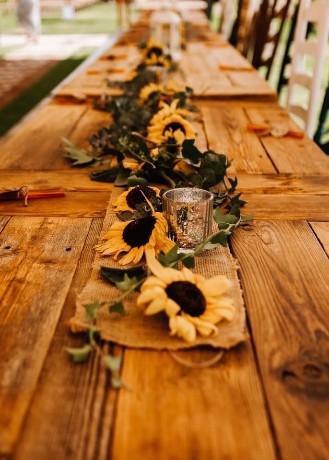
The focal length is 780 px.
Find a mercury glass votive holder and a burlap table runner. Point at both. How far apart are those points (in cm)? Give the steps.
Mercury glass votive holder: pixel (188, 216), depth ≈ 105.2 cm
Burlap table runner: pixel (158, 323), depth ≈ 90.9 cm
Offset across the image ≈ 13.3 cm
Depth offset = 105.2 - 90.9 = 14.3 cm
Straight-line distance = sqrt(offset across the image^2 + depth offset^2) = sqrt(13.3^2 + 14.3^2) = 19.5 cm
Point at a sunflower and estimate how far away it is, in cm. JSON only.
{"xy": [185, 300], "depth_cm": 89.8}
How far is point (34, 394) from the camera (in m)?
0.817
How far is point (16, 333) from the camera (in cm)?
90.6
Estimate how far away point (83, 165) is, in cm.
149.2
